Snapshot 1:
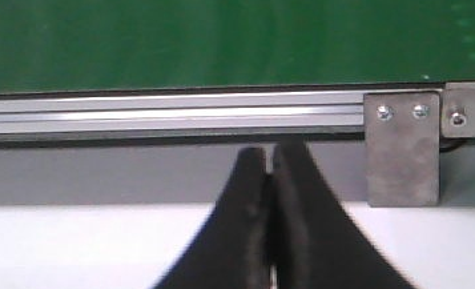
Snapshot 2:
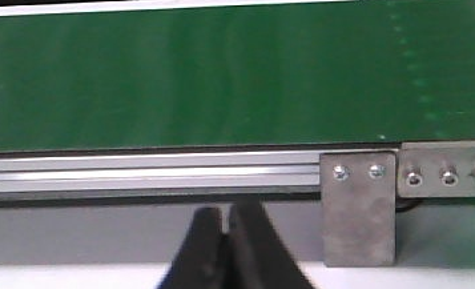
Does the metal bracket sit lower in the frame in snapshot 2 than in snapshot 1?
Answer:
Yes.
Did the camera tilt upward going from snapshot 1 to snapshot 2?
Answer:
Yes.
